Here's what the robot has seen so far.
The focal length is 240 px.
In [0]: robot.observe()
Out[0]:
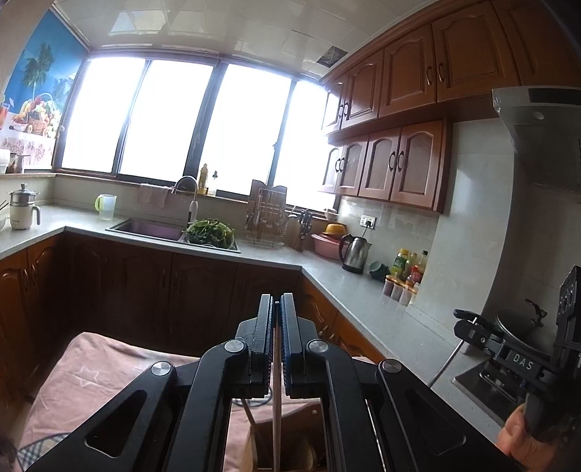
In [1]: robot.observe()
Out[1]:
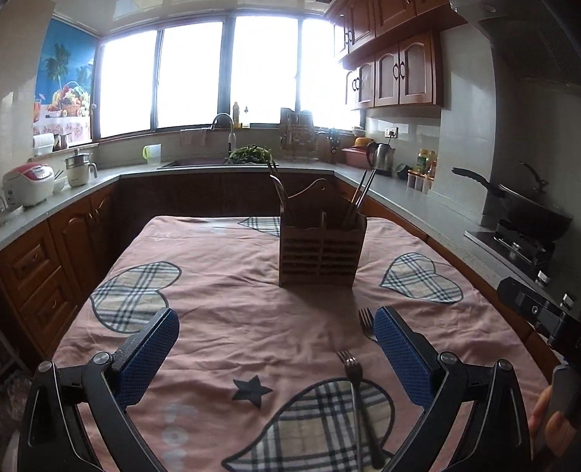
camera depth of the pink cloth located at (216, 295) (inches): 14.9
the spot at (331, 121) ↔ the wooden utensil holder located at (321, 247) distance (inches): 78.4
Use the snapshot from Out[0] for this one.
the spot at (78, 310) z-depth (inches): 38.0
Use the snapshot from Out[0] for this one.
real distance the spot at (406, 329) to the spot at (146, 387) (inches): 35.9
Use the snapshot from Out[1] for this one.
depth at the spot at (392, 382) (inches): 9.5
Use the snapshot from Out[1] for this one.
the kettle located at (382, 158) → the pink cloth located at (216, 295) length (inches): 58.7
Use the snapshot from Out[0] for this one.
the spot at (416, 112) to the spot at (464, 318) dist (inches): 34.2
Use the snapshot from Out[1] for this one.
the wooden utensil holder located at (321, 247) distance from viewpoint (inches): 15.7
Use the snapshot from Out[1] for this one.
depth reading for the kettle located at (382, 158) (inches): 58.9
